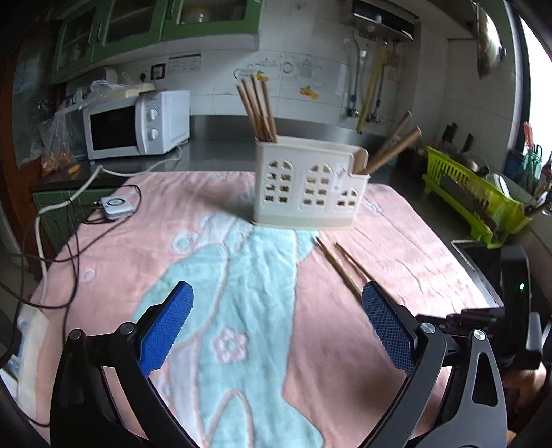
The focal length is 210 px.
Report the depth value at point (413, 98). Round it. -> 79 centimetres
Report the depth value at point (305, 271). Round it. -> 29 centimetres
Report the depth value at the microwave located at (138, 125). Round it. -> 59 centimetres
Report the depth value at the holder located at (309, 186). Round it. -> 33 centimetres
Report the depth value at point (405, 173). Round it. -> 90 centimetres
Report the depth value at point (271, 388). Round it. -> 15 centimetres
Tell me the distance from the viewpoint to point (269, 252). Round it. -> 31 centimetres
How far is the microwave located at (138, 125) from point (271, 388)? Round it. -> 84 centimetres
